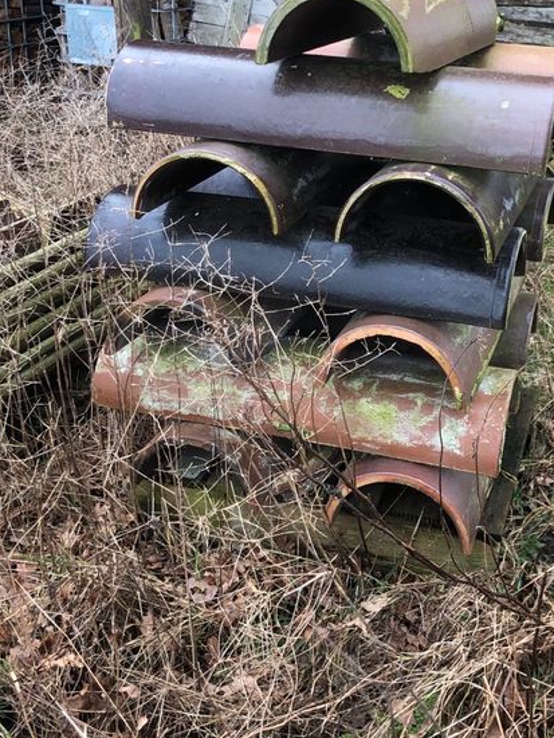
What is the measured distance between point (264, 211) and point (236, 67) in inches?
19.8

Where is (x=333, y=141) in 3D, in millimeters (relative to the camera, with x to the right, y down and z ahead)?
(171, -692, 2621)

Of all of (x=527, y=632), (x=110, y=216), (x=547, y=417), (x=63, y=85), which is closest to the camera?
(x=527, y=632)

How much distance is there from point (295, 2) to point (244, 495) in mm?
1675

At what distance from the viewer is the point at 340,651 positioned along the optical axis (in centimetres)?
260

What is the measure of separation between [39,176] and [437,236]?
2453 millimetres

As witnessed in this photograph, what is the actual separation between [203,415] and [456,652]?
3.52 ft

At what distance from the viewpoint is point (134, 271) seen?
309 cm

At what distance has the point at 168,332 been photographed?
10.6 feet

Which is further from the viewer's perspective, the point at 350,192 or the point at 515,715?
the point at 350,192

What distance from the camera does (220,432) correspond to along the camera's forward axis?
116 inches

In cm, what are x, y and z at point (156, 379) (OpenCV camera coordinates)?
(-41, 3, 302)

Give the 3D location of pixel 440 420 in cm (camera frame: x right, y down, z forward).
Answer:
(48, 15, 258)

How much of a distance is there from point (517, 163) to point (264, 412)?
43.4 inches

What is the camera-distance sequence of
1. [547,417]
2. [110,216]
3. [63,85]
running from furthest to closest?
[63,85]
[547,417]
[110,216]

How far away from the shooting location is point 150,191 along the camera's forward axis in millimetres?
2991

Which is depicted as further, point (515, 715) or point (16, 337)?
point (16, 337)

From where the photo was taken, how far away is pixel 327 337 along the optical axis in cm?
300

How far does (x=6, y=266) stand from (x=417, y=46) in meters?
1.88

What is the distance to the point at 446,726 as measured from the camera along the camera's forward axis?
249 cm

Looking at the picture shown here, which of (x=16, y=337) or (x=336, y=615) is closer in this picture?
(x=336, y=615)

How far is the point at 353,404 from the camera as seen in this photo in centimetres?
278

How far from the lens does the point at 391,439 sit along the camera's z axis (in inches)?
107
